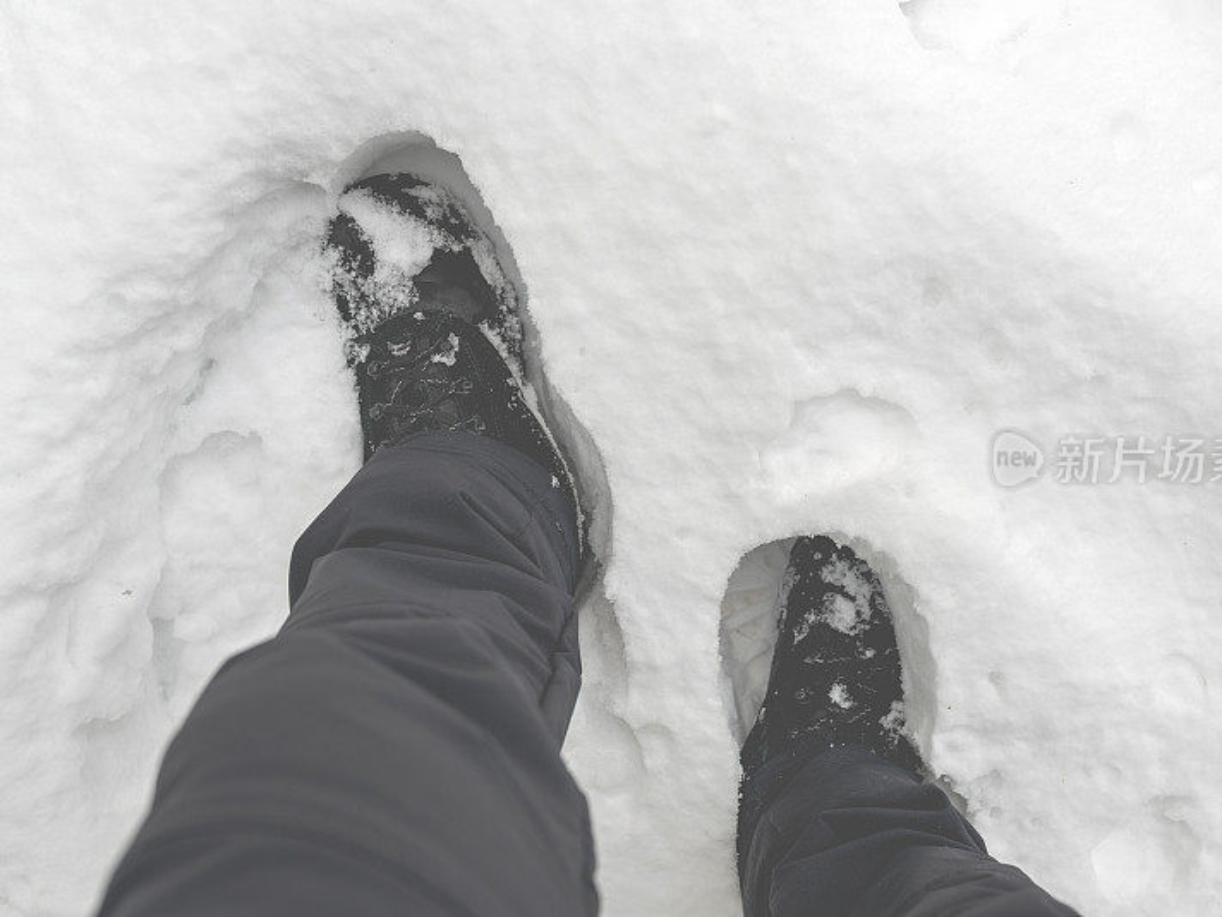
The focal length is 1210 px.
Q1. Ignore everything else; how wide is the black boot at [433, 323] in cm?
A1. 10.8

